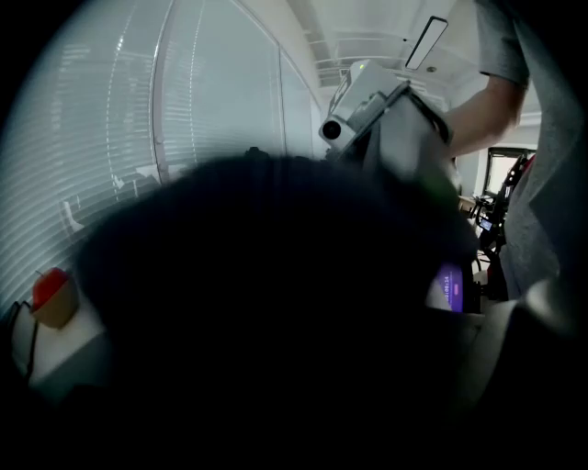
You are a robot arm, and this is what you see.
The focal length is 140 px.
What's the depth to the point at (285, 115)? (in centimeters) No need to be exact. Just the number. 112
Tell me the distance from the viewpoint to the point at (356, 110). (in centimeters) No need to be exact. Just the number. 9
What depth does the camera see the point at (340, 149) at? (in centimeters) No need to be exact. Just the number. 12
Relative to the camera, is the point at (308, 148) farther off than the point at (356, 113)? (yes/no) yes
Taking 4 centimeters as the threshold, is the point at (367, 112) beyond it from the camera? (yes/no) yes
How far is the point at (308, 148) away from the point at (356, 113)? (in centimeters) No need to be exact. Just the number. 209
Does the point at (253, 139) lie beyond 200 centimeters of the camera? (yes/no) no
